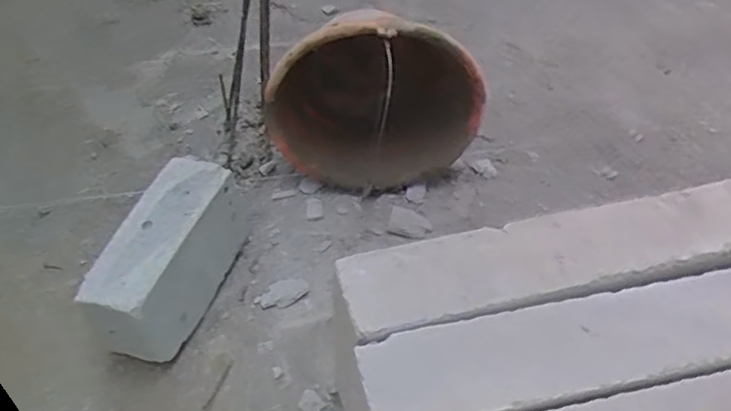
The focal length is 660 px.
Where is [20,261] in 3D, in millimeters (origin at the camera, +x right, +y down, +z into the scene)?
(-394, 64, 748)

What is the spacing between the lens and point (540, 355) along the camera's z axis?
47.2cm

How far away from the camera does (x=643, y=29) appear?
118.9 cm

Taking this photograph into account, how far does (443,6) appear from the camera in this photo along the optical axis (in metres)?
1.40

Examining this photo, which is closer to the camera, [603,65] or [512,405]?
[512,405]

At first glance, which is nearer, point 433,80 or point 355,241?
point 355,241

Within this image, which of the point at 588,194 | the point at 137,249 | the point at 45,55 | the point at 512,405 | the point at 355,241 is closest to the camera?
the point at 512,405

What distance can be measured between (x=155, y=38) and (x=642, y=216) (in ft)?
2.66

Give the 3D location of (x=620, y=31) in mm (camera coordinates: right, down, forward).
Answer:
(462, -315, 1188)

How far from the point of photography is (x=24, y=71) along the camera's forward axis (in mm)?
979

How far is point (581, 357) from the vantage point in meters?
0.47

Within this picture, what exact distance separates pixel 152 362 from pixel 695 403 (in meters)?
0.50

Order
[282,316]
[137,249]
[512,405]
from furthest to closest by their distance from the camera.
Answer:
[282,316] → [137,249] → [512,405]

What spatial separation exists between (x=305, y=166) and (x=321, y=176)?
37 millimetres

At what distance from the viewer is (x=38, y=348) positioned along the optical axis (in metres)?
0.67

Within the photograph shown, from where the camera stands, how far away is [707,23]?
1204mm

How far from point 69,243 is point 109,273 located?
0.624 ft

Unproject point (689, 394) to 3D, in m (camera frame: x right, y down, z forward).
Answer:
(0.225, 0.131, 0.454)

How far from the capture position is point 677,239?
552 millimetres

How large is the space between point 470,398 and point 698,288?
21.6 centimetres

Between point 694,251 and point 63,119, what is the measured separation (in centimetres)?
81.4

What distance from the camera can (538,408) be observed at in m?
0.45

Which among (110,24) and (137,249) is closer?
(137,249)
